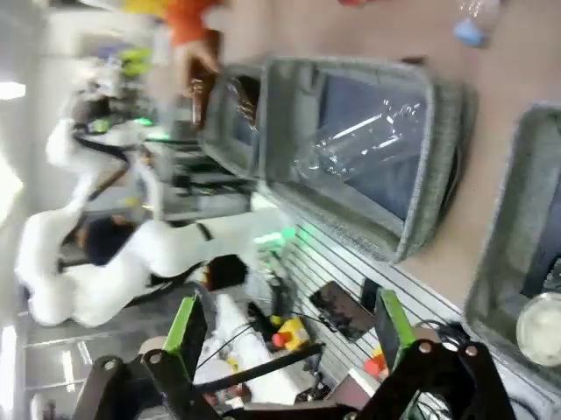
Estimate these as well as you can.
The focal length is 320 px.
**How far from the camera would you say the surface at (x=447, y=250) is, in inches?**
~13.7 inches

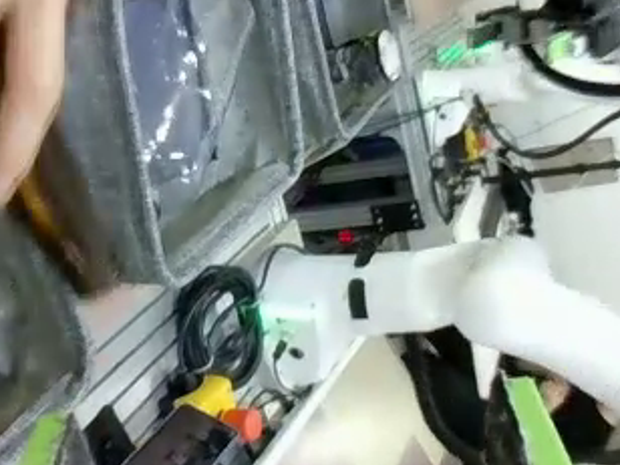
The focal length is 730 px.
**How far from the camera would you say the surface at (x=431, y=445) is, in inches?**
~51.4 inches

